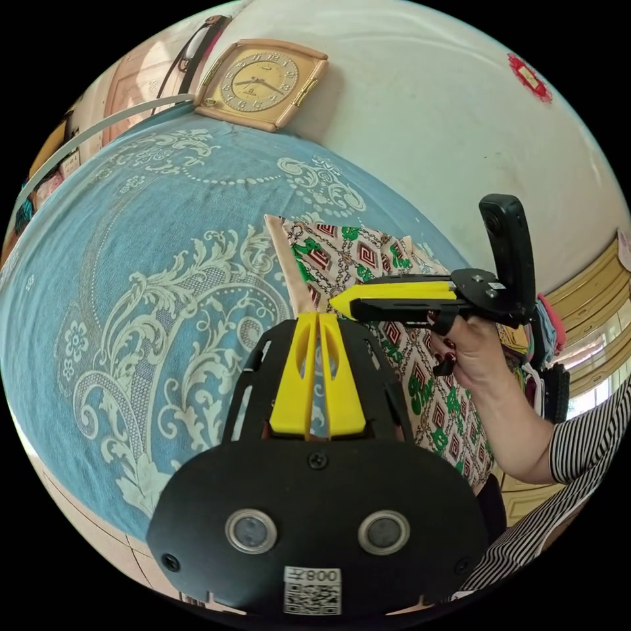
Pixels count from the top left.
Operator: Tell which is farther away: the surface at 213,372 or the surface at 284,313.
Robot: The surface at 284,313.
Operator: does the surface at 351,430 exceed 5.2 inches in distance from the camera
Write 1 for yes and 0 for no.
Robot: 0
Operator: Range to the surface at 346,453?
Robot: 1.9 inches.
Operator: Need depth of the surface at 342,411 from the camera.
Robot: 2.6 inches.
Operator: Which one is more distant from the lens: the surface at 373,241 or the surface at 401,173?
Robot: The surface at 401,173.
